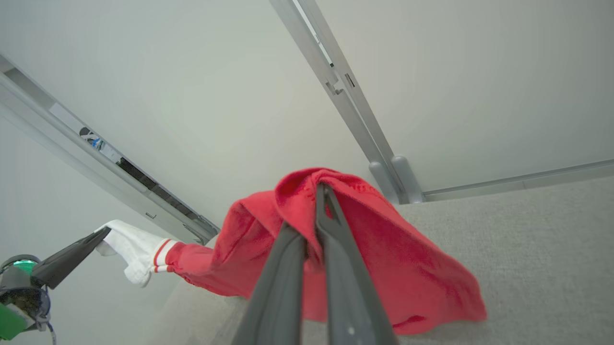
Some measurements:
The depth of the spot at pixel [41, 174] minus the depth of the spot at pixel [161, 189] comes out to -448 mm.
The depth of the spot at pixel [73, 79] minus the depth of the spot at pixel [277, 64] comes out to 255 mm.
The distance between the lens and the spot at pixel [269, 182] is 894 mm.
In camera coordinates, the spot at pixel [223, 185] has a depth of 1001 mm.
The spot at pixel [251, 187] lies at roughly 949 mm from the camera.
